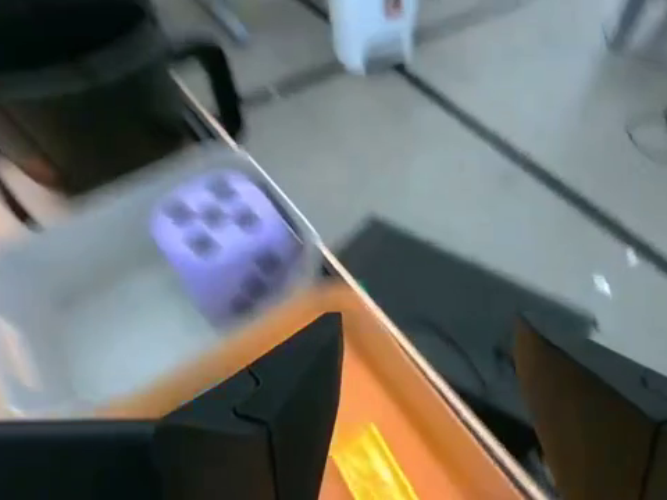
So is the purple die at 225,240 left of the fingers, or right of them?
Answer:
Left
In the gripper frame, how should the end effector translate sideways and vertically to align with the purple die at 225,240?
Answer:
11.4 centimetres to the left and 4.0 centimetres down
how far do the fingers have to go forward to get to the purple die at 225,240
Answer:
Around 17.9 centimetres
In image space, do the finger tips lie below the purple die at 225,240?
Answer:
Yes
